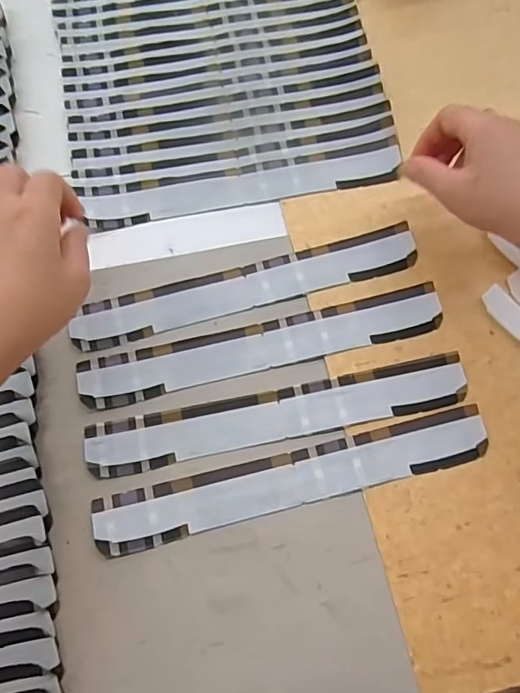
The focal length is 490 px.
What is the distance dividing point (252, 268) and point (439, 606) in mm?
258

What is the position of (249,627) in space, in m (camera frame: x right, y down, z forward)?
(-0.006, 0.170, 0.299)

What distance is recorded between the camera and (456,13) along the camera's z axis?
0.452m

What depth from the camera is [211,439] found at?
1.094ft

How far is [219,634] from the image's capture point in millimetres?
297

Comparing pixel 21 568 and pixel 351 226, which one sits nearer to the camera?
pixel 21 568

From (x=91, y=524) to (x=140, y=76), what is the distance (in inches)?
14.08

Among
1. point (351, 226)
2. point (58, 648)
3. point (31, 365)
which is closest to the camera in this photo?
point (58, 648)

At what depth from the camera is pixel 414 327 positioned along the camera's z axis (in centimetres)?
35.9

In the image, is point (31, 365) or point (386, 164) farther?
point (386, 164)

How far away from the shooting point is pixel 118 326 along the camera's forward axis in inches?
13.92

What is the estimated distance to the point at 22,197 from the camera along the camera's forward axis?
10.32 inches

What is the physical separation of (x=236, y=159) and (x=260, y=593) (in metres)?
0.318

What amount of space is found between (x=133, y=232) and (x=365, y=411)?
0.717ft

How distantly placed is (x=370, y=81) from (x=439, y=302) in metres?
0.201

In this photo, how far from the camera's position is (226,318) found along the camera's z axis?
0.361 m

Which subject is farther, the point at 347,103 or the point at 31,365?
the point at 347,103

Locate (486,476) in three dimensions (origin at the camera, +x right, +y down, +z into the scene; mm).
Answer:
(152, 87, 330)

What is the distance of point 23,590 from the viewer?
0.954ft

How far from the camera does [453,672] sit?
11.52 inches

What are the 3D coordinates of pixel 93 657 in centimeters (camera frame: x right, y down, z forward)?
(-9.7, 18.2, 28.8)

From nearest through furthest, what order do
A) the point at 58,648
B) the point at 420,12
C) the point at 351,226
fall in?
the point at 58,648, the point at 351,226, the point at 420,12

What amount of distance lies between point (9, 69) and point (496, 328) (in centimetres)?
43.9
